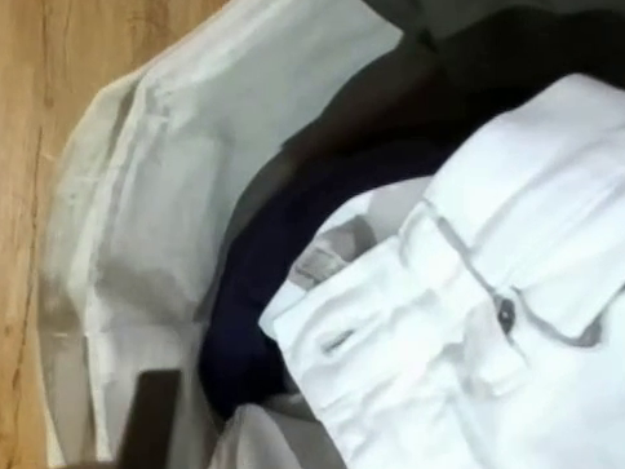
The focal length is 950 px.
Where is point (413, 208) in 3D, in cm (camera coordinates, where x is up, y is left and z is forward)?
(0.7, -3.0, 28.8)

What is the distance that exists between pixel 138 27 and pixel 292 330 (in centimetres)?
76.4

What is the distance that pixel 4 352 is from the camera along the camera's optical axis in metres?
1.108

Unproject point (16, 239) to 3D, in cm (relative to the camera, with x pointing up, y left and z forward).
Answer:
(-0.6, 33.9, 107.1)

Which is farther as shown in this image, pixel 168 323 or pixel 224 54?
pixel 168 323

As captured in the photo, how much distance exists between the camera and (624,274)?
9.66 inches

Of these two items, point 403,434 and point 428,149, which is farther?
point 428,149

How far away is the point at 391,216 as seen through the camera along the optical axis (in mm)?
294

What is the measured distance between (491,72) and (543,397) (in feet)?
0.382

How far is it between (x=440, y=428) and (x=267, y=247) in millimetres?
99

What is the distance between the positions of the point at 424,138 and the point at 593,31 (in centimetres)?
7.9

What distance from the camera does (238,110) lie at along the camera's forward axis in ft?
1.015

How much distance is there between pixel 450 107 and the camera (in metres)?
0.349

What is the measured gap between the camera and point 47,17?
1007 mm

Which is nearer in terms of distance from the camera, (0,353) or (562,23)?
(562,23)

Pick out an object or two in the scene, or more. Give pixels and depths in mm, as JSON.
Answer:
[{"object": "laundry bag", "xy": [238, 92], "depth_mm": 298}, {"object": "white buttoned garment", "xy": [573, 414], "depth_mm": 257}]

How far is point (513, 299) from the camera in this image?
0.840 ft

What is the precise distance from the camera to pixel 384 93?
35.4 centimetres
